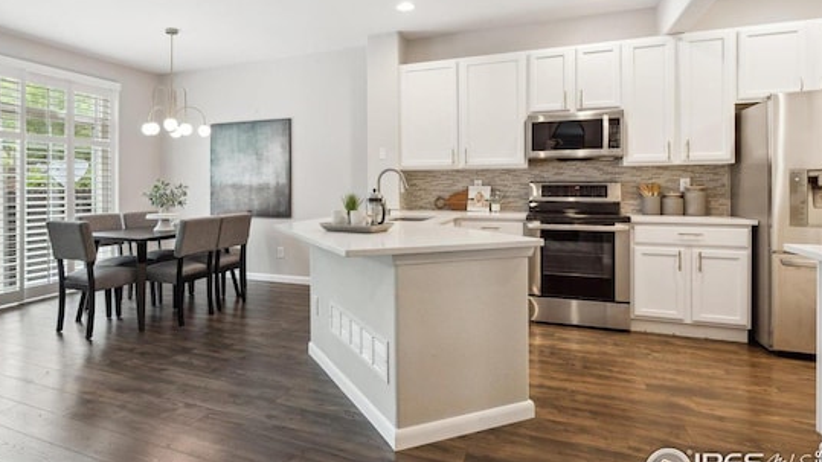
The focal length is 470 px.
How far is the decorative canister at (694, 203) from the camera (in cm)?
393.2
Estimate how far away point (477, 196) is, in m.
4.711
